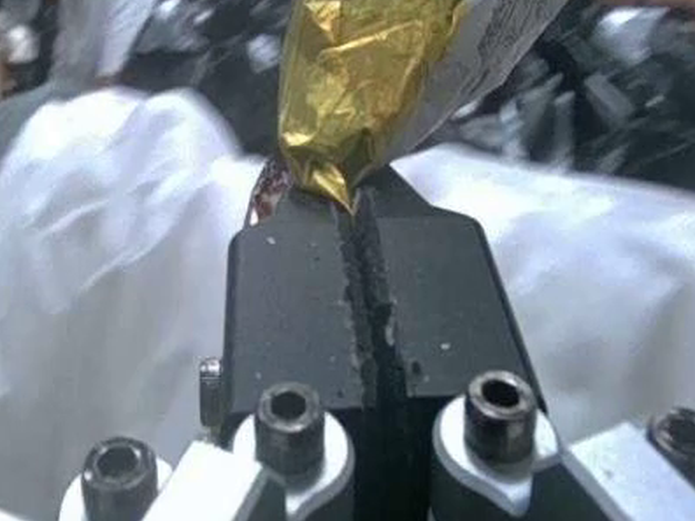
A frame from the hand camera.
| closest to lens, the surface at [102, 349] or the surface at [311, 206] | the surface at [311, 206] |
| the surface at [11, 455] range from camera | 471 mm |
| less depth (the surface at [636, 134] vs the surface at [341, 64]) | the surface at [341, 64] |
